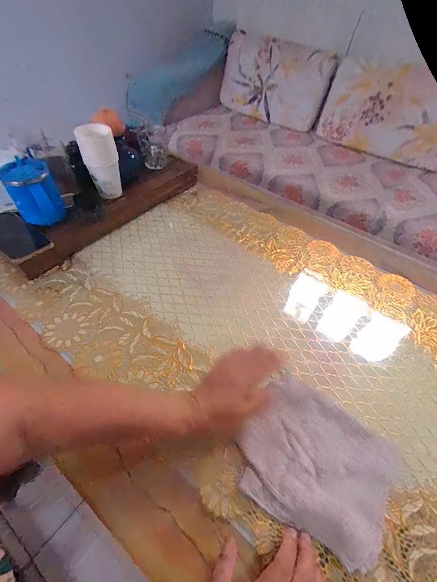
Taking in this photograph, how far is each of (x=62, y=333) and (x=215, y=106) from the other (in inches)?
64.03

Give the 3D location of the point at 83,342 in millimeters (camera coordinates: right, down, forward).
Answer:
(-231, 88, 468)

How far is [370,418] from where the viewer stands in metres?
0.416

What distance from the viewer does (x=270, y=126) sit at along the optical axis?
1392mm

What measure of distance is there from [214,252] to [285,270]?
0.167 m

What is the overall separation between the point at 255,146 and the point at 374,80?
0.561m

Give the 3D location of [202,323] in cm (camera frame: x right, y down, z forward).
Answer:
(-3.0, 6.2, 51.1)

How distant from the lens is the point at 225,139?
1.245 m

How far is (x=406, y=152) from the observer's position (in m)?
1.168

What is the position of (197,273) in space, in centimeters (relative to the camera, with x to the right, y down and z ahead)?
(-4.5, -3.7, 59.5)

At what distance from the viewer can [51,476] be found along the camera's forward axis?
70.4 cm

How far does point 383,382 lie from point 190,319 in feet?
1.143

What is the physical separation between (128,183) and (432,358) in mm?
725

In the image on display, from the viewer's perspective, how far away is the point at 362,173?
3.701 ft

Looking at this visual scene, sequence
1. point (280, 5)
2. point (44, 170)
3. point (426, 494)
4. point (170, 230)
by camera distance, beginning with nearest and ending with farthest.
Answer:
point (426, 494) → point (44, 170) → point (170, 230) → point (280, 5)

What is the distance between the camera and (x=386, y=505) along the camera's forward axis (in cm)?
33.9

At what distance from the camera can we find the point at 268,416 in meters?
0.388

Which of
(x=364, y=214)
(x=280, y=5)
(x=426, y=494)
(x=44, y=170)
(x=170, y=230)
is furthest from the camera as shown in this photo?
(x=280, y=5)

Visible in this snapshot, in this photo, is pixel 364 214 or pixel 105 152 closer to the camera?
pixel 105 152

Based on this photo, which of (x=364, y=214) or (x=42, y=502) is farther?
(x=364, y=214)

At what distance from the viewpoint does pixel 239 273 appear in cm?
60.8

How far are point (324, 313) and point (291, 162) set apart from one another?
2.888 ft

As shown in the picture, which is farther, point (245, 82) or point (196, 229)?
point (245, 82)
